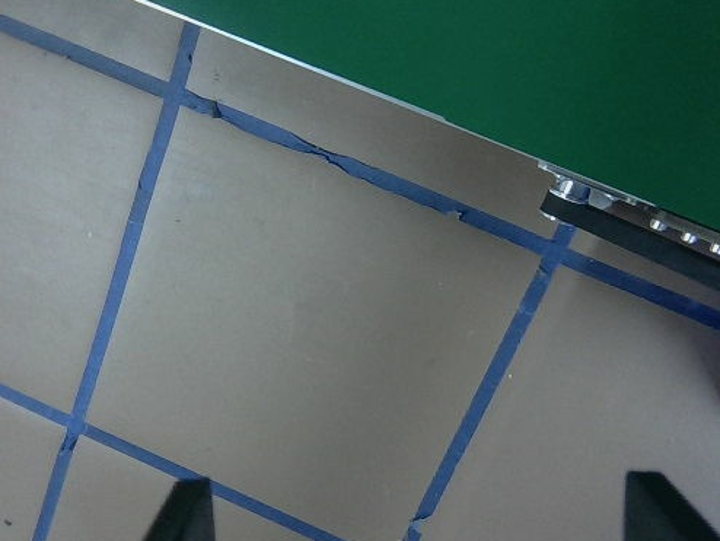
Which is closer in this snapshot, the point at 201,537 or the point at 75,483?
the point at 201,537

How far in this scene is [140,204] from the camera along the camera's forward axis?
1.358 ft

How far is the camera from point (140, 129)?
1.311ft

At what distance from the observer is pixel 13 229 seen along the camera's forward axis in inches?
17.08

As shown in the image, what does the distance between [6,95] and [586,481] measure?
16.73 inches

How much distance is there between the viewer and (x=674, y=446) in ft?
1.317

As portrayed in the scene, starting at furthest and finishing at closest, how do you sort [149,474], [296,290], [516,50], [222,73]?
[149,474]
[296,290]
[222,73]
[516,50]

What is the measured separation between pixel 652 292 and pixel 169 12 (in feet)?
0.957

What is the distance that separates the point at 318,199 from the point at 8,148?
198 mm

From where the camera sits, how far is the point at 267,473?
456mm

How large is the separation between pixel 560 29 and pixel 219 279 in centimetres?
24.5

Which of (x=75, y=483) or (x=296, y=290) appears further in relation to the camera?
(x=75, y=483)

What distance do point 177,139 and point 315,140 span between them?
0.084 m

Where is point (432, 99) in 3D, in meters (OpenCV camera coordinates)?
(0.032, -0.076, 0.300)

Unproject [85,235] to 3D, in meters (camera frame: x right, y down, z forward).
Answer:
(-0.173, -0.022, 0.427)

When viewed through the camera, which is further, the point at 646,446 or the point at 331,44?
the point at 646,446

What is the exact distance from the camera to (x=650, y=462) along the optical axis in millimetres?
407

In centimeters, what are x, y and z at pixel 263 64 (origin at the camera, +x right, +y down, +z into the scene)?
(-5.4, -11.6, 37.7)

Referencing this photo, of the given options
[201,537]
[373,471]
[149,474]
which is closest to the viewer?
[201,537]

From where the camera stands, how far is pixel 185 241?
41.6 cm

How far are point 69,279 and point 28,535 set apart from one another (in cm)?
21.2

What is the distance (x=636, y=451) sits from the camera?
1.333 feet

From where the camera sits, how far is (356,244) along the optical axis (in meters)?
0.399
